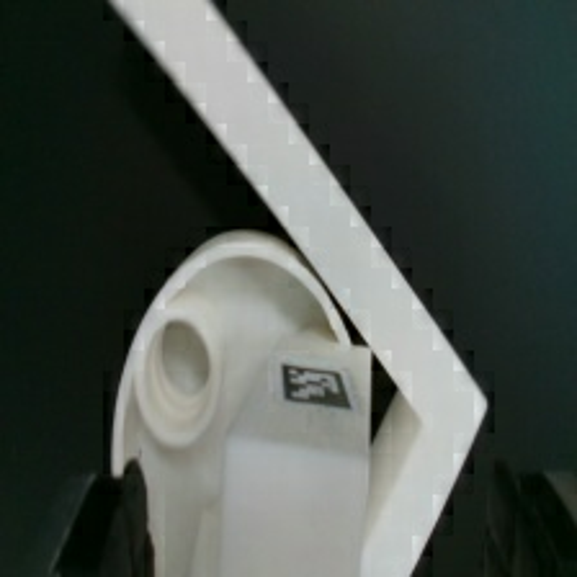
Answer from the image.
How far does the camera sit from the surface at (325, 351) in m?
about 0.155 m
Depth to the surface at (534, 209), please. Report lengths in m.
about 0.196 m
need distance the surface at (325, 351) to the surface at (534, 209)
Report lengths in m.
about 0.117 m
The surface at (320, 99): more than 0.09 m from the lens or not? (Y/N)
Y
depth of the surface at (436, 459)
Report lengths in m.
about 0.172 m
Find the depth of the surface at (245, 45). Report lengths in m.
about 0.181 m
